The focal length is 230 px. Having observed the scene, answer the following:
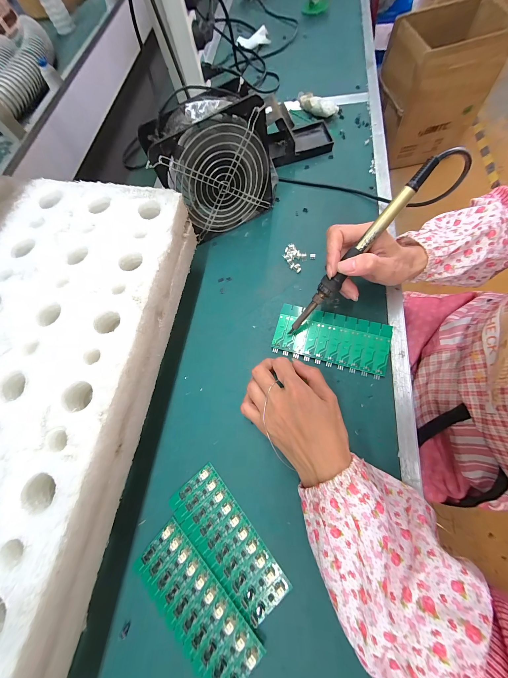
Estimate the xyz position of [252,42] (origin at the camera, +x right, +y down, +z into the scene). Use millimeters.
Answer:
(-4, -752, 581)

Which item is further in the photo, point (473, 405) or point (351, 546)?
point (473, 405)

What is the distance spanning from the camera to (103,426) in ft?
0.61

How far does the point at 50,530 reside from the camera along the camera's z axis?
0.16 m

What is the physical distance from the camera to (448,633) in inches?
5.97

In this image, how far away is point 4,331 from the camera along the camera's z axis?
0.706ft

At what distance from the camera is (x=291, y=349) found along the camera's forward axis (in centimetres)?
29.9

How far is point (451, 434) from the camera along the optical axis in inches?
13.54

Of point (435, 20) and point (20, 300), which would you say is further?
point (435, 20)

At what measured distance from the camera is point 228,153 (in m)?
0.29

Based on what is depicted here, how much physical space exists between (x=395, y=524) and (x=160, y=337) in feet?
0.94

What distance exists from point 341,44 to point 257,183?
1.814 ft

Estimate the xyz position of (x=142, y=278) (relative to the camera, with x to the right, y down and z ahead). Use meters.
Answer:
(-0.111, -0.060, 0.228)

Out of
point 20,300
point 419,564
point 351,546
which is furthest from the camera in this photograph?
point 20,300

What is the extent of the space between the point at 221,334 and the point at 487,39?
1.67 m

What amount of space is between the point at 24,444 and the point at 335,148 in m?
0.59

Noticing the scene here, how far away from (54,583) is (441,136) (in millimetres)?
2015

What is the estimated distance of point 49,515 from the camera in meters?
0.16

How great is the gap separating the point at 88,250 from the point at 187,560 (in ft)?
1.13

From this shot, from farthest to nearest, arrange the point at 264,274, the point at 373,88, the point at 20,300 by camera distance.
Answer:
1. the point at 373,88
2. the point at 264,274
3. the point at 20,300

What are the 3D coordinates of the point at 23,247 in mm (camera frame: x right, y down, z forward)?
(-249, -99, 247)

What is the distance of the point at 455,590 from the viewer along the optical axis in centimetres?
16.1

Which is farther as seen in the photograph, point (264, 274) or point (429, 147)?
point (429, 147)
